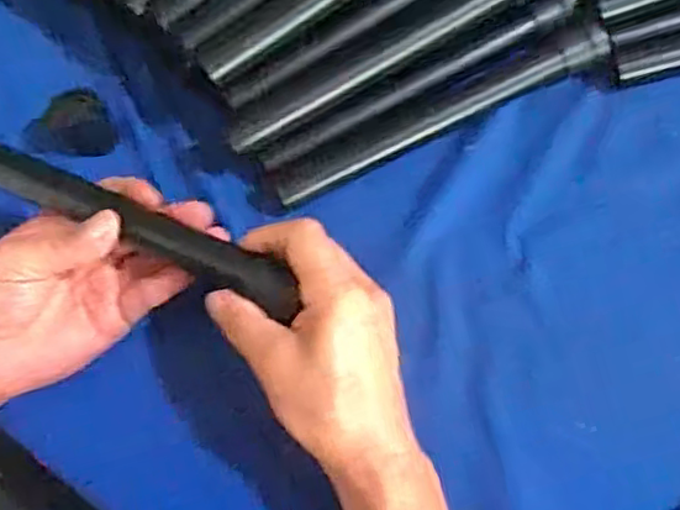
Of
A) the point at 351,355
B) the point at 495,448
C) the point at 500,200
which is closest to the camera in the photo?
the point at 351,355

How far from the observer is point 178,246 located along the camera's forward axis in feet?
1.38

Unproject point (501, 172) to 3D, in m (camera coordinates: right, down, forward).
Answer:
(0.111, -0.055, 0.467)

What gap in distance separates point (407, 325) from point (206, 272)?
12.1 cm

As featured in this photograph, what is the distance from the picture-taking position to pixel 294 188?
18.50 inches

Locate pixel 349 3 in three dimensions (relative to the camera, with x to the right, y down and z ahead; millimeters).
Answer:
(10, -162, 476)

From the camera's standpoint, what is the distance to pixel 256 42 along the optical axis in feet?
1.53

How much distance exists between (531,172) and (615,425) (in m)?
0.17

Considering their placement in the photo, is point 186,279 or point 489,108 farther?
point 489,108

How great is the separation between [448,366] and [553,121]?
0.608ft

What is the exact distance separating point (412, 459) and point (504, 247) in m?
0.16

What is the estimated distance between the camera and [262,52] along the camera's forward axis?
1.542ft

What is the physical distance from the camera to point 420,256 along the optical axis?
1.481ft

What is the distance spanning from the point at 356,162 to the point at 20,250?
195 millimetres

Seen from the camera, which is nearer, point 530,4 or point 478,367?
point 478,367

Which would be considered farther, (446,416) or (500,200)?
(500,200)

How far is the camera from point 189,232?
0.41 meters

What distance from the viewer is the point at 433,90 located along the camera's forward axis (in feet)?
1.59

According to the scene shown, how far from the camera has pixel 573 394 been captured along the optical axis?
40.3 cm

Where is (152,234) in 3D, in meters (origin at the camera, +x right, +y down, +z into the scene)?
(-0.101, -0.010, 0.426)

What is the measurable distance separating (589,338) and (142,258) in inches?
10.53

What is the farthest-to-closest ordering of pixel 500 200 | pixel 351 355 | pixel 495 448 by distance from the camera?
1. pixel 500 200
2. pixel 495 448
3. pixel 351 355

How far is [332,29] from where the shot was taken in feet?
1.58
